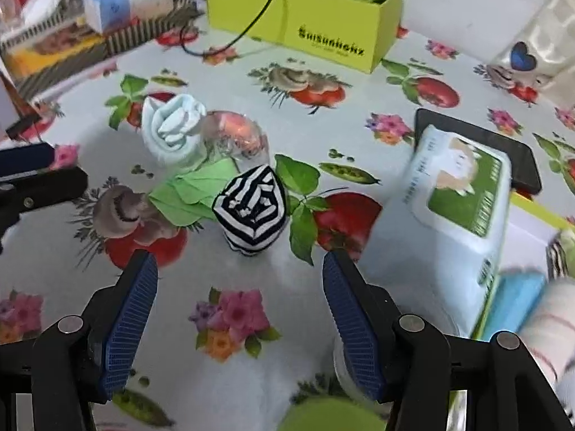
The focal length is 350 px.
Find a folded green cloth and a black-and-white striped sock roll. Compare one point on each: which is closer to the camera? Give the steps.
Folded green cloth: at (195, 194), depth ~ 28.4 cm
Black-and-white striped sock roll: at (251, 212), depth ~ 24.8 cm
Compare the depths: 24.8 < 28.4
Answer: black-and-white striped sock roll
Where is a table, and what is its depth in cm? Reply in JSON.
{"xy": [250, 352], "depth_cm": 20.0}
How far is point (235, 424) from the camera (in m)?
0.167
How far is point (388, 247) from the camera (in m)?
0.193
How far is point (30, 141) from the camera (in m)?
0.358
